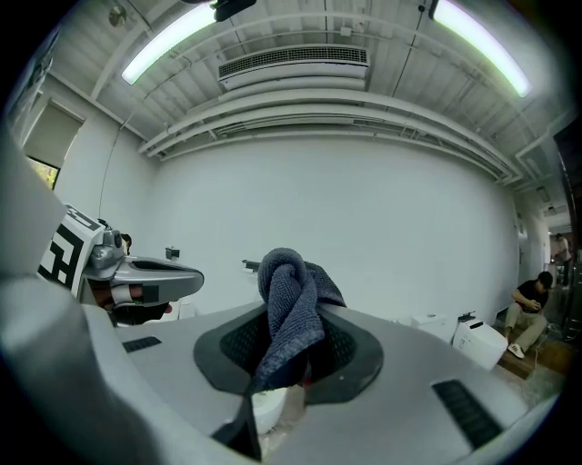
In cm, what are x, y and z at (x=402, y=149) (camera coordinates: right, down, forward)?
(122.7, -93.6, 114.7)

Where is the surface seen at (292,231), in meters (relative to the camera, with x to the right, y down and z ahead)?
(-0.001, -0.016, 1.198)

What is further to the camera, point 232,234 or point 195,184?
point 195,184

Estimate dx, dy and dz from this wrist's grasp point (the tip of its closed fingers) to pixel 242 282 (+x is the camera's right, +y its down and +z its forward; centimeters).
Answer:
(-46.1, 41.5, 109.2)

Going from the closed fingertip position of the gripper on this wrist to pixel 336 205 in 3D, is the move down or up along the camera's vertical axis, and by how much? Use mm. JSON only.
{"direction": "up", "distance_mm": 295}

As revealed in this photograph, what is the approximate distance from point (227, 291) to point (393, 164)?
210.6cm

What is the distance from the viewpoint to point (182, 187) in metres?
1.502

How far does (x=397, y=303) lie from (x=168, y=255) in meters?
2.448

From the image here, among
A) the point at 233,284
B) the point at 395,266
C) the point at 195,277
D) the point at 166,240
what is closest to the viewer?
the point at 195,277

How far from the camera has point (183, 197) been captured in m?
1.471

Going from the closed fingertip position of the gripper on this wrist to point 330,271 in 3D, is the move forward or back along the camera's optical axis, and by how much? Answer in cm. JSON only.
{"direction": "forward", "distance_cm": 99.1}

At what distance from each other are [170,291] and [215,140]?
2.030 metres

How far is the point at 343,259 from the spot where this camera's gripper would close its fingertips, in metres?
1.092

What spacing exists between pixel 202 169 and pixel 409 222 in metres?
2.397

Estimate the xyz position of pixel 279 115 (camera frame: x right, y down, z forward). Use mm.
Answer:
(-134, -1225, 1172)

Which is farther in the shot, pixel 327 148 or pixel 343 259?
pixel 327 148

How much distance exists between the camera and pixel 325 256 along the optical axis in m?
1.122

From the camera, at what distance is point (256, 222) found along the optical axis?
1.259m

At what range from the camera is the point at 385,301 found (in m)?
0.983

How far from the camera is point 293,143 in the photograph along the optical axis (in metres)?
1.339

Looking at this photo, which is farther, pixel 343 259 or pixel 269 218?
pixel 269 218

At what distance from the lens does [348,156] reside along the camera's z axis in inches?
48.26

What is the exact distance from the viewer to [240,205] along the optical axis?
131.4 centimetres

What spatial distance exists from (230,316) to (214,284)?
147.3cm

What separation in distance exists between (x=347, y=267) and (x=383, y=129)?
1558 mm

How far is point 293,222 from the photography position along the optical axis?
1208mm

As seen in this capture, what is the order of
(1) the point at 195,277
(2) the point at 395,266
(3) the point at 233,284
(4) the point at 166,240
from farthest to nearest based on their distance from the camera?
(4) the point at 166,240 → (3) the point at 233,284 → (2) the point at 395,266 → (1) the point at 195,277
